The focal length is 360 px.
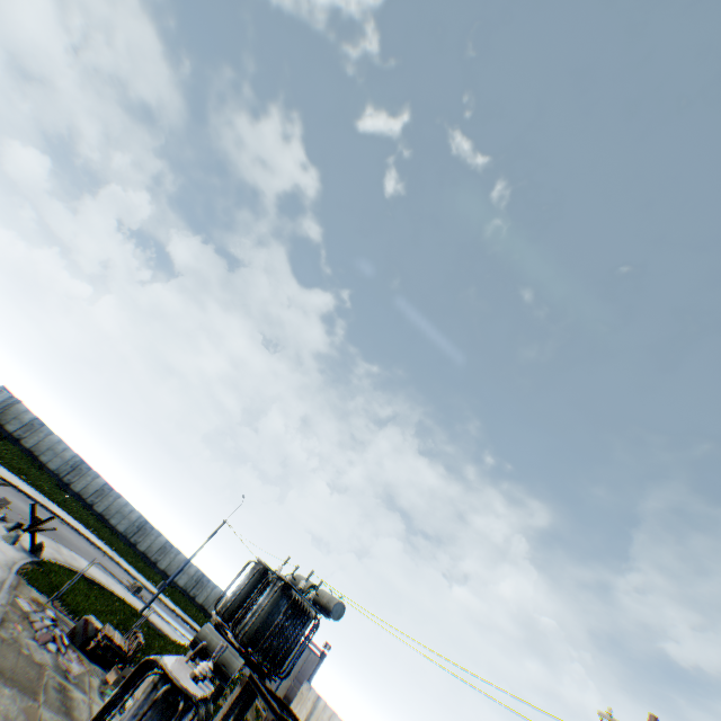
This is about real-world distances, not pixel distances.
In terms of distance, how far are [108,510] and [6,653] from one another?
41047mm

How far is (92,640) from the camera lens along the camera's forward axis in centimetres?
1561

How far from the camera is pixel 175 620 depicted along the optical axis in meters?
33.8

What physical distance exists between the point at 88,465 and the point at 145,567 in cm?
1421

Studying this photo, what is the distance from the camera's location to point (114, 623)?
745 inches

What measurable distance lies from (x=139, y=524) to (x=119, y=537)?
2331 millimetres

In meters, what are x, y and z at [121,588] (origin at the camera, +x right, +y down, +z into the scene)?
(-17.85, 17.01, 26.88)

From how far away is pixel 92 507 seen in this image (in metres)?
44.0

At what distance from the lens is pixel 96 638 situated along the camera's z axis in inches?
612

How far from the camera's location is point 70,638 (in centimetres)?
1462

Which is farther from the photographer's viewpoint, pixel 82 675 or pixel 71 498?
pixel 71 498

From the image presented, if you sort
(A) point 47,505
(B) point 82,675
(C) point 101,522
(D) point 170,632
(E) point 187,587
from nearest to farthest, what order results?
(B) point 82,675, (D) point 170,632, (A) point 47,505, (C) point 101,522, (E) point 187,587

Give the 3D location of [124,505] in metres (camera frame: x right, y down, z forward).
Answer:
(-30.07, 18.45, 45.94)

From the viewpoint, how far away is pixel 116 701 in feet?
31.7

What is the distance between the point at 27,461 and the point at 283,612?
39866mm

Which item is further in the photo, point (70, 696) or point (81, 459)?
point (81, 459)

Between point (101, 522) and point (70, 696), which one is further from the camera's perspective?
point (101, 522)

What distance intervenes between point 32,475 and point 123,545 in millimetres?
13643

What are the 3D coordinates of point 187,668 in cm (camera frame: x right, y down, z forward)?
(-501, 893, 1045)

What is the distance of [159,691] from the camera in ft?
29.1

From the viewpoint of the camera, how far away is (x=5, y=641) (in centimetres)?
1127

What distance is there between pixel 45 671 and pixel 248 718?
18.2 m

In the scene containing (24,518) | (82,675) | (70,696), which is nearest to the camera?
(70,696)
